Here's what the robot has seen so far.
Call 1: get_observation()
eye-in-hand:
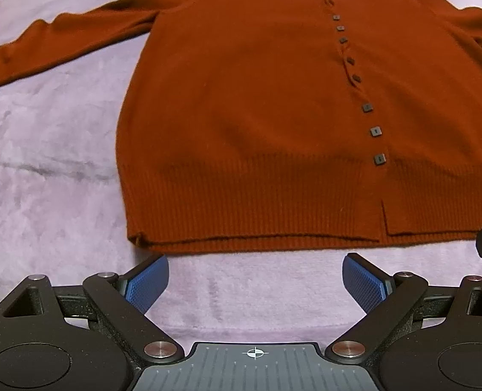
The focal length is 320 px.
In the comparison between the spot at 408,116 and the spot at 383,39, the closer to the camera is the spot at 408,116.
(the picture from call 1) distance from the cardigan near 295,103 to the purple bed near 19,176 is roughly 29 centimeters
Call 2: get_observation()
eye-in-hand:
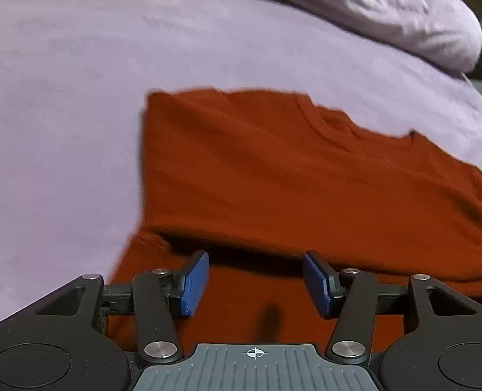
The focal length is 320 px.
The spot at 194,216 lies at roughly 21 centimeters from the camera.
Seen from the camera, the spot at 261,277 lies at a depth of 20 centimeters.
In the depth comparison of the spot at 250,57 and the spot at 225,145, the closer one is the spot at 225,145.
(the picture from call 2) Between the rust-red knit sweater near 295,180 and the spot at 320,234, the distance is 6 centimeters.
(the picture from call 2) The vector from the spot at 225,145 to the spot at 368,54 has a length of 48 centimeters.
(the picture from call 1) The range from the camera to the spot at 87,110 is 31 centimeters.
